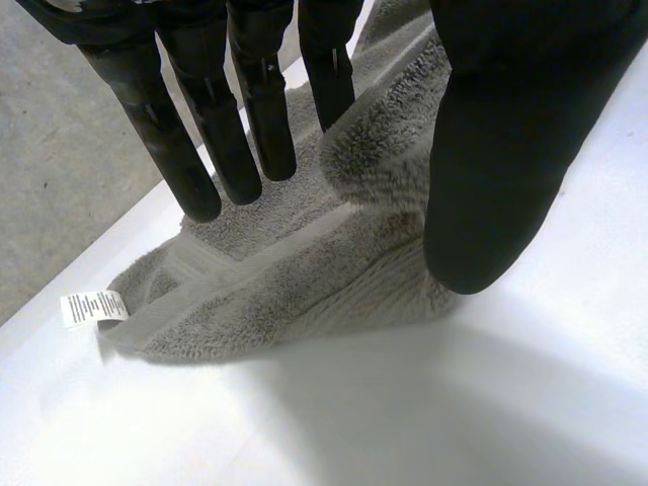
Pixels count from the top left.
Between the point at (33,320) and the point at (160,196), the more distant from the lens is the point at (160,196).
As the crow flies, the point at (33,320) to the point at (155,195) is 233 mm.
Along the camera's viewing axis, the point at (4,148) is 523 mm out.
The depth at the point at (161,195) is 597 mm.
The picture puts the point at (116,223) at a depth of 604 mm.
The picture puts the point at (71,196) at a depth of 576 mm.
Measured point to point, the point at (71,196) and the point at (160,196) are 125 mm apart.
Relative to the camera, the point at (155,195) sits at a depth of 610 mm.
